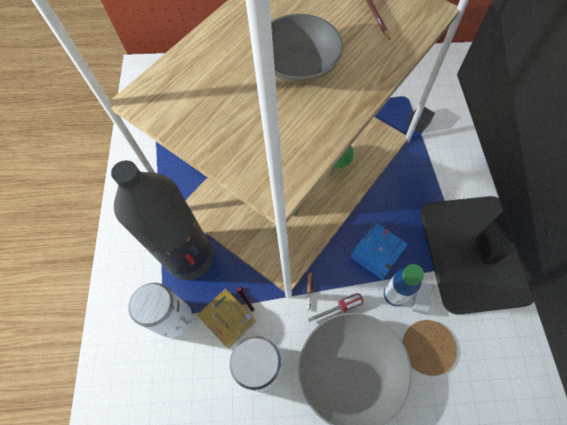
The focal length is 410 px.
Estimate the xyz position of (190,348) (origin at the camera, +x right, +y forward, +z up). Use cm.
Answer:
(-15.8, 70.2, -23.2)

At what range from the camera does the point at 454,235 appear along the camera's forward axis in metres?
0.758

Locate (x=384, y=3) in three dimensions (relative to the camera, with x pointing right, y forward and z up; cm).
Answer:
(14.4, 58.1, 29.4)

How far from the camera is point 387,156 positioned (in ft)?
2.737

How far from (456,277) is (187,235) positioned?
475mm

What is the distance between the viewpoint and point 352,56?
1.779 ft

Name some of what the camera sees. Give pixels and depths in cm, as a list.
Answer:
- cube (423, 119): 84.0 cm
- plug (310, 289): 72.5 cm
- pencil (375, 12): 56.4 cm
- box (378, 250): 72.2 cm

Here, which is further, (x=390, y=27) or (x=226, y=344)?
(x=226, y=344)

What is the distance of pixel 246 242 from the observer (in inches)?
30.20

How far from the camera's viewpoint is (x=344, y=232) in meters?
0.780

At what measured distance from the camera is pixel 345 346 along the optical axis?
68.9cm

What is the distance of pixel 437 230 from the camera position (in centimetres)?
76.4

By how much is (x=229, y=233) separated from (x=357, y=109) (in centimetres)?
37.1

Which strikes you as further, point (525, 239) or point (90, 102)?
point (90, 102)

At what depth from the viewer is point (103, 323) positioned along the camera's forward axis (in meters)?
0.727

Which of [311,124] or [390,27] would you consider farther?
[390,27]

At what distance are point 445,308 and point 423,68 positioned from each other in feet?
1.832

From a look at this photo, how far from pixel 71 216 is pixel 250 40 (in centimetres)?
123.5
